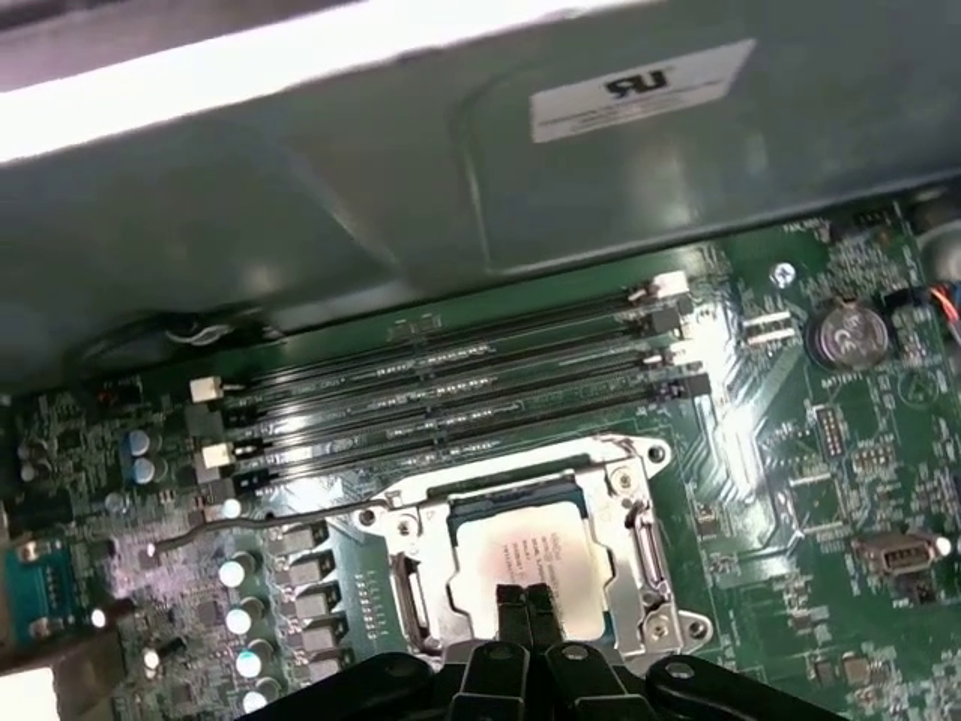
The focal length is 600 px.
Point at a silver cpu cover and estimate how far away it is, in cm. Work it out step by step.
Location: (559, 514)
Opposite edges: (397, 603), (661, 544)
Size in the image = √((661 − 397)² + (603 − 544)²) = 271 px
Physical size ≈ 8.3 cm
Distance = focal length × physical size / size in the image = 600 × 8.3 / 271 = 18.4 cm
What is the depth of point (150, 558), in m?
0.194
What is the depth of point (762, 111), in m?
0.103
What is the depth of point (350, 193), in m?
0.101
